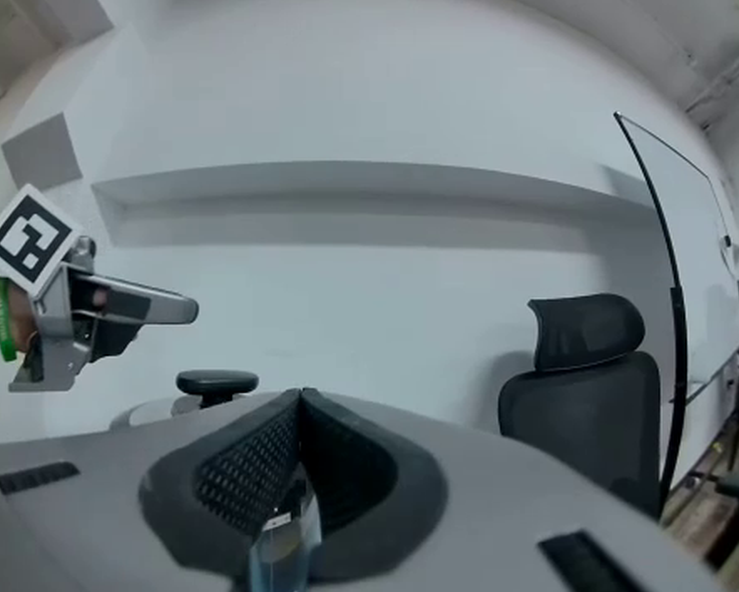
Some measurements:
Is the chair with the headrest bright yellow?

No, the chair with the headrest is black.

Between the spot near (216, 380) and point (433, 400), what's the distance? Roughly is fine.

approx. 544 millimeters

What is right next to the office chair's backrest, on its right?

A whiteboard with a black frame

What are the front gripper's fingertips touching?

The fingertips appear to be closed against each other.

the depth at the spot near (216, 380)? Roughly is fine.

approx. 239 millimeters

